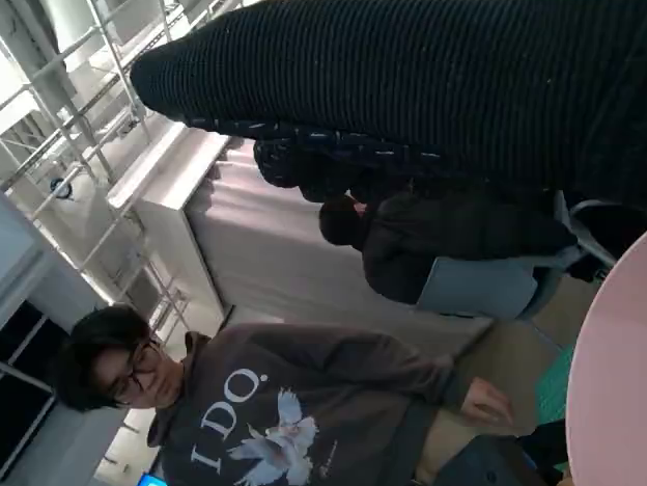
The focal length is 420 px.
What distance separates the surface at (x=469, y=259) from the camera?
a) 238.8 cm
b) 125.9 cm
b
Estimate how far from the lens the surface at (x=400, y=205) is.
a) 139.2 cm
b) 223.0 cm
a
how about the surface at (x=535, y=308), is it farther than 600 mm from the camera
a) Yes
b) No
a
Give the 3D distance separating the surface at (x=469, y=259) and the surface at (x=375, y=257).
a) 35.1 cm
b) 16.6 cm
a
